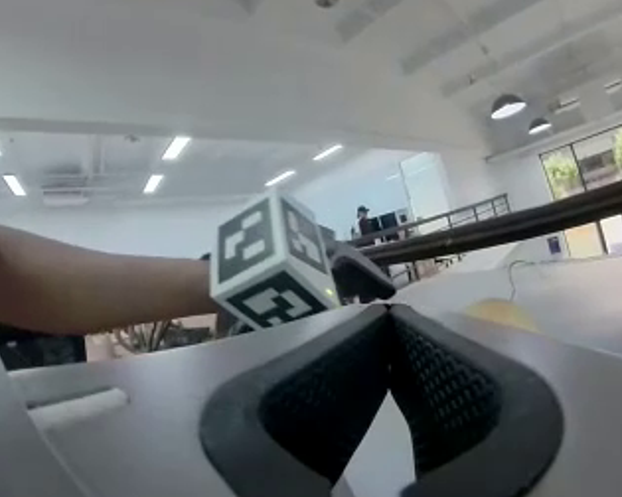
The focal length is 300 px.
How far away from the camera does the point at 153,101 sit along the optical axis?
7.091 ft

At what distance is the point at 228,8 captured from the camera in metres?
2.503

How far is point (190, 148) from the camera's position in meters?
5.194

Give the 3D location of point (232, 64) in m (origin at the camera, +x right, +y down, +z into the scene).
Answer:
(-0.861, -1.716, 2.588)

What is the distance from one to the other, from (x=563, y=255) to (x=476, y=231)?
8.183 meters

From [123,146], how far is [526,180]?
7680 mm

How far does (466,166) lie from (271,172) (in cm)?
411.9

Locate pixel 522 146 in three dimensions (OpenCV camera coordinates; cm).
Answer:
(448.3, -198.9, 506.3)

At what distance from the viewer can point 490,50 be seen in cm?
374.6

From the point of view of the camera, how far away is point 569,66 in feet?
12.308

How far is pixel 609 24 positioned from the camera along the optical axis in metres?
2.452

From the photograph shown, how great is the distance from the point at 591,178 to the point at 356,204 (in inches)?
199.82

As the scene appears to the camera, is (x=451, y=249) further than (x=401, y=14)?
No

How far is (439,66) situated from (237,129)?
396.4 cm

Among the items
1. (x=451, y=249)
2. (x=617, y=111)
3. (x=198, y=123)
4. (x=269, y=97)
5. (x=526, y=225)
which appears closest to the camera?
(x=526, y=225)

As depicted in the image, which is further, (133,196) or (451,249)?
(133,196)

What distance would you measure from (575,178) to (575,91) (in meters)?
1.929

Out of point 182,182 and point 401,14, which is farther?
point 182,182

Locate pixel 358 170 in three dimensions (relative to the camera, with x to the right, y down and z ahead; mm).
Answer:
(884, -1480, 5604)

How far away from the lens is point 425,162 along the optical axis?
5.022 m

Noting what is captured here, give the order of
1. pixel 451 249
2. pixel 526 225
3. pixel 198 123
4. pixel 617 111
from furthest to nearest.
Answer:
pixel 617 111, pixel 198 123, pixel 451 249, pixel 526 225

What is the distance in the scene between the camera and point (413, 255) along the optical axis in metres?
0.974

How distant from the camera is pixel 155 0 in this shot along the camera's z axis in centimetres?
206.8
